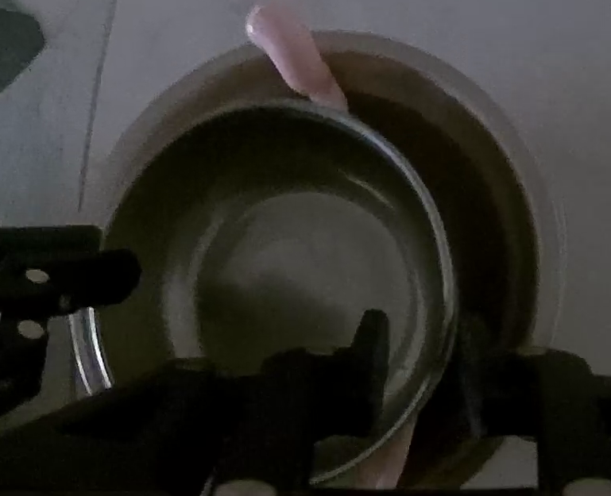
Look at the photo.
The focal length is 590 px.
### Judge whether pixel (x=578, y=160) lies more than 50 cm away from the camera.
nope

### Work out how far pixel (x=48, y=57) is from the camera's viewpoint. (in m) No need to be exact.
0.35 m

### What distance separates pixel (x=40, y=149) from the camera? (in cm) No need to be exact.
33 cm

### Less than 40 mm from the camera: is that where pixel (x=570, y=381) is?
nope

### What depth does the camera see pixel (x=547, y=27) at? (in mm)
257 mm

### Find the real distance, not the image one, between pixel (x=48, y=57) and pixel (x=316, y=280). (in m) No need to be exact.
0.27 m

